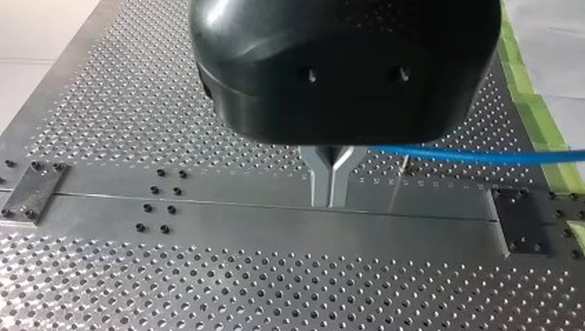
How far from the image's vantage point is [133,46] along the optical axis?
0.78 meters

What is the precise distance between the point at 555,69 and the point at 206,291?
71.5cm

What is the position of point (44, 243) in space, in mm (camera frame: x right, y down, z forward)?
(-302, 78, 503)

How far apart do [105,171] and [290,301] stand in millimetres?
316

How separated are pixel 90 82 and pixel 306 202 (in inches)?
17.15

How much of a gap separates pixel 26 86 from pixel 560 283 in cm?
82.9

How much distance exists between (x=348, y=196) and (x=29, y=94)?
54.5cm

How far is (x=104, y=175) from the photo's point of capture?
57.3 cm

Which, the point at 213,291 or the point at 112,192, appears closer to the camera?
the point at 213,291

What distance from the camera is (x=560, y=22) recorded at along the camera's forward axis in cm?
87.8

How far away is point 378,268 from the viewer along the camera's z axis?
0.49 meters

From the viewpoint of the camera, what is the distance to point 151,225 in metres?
0.52

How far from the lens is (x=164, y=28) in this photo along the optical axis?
817 millimetres

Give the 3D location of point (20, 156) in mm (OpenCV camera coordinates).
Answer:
(-391, -31, 593)

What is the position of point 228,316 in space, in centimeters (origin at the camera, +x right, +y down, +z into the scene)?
(-7.4, 14.8, 45.1)

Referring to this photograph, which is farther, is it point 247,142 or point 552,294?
point 247,142

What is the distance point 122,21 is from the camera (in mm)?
831

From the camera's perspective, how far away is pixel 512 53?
0.78 m

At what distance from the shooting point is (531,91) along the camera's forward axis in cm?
70.8

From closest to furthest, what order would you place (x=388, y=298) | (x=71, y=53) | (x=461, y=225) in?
(x=388, y=298) → (x=461, y=225) → (x=71, y=53)

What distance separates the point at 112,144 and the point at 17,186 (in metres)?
0.13

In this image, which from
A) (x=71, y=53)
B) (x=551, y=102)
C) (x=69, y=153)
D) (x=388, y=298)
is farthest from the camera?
(x=71, y=53)
